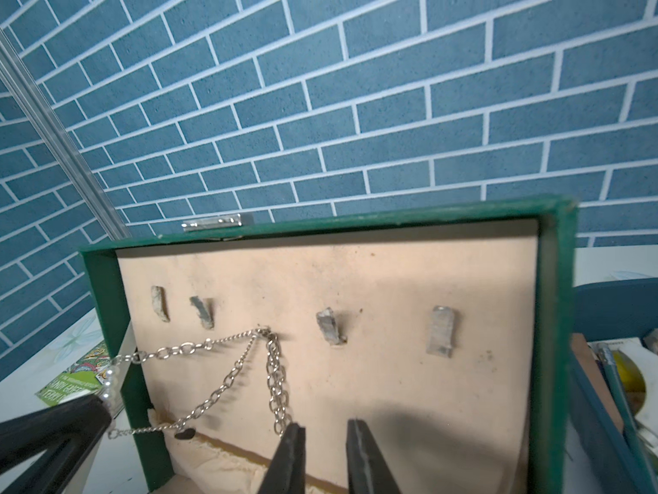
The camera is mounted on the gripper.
[request] Ignoring left-right and up-down, how far ahead of the fingers along the gripper's pointing direction is the box seen at (450, 237)? I need it in centimeters.
[reply] 2.9
[request] The box seen at (450, 237): how far above or below the gripper axis, as the wrist camera sees it? I need it in centimeters.
[reply] up by 5.3
[request] How far left or right should I steer the arm to line up with the box seen at (450, 237)? I need it in centimeters.
[reply] right by 4.4
